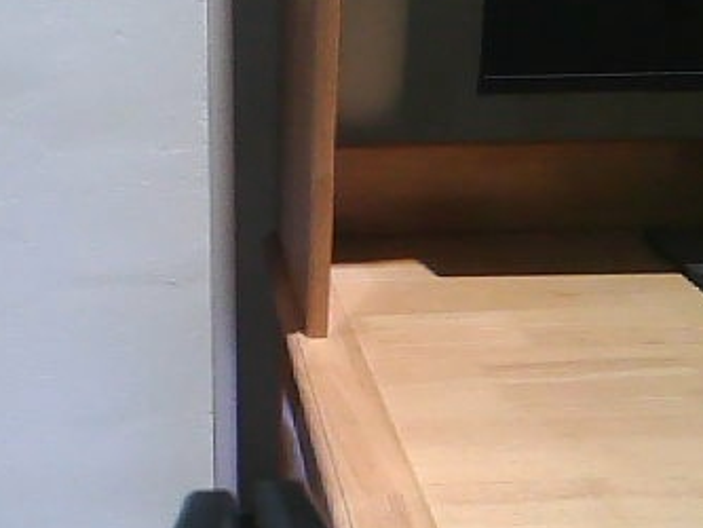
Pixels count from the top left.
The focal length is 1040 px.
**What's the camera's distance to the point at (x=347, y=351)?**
approximately 72.7 centimeters

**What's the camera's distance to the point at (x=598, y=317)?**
approximately 79.3 centimeters

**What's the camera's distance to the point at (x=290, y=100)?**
approximately 79.9 centimeters

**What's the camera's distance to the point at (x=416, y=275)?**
approximately 86.9 centimeters

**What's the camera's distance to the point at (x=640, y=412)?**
approximately 64.8 centimeters

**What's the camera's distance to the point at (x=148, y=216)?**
approximately 69.5 centimeters

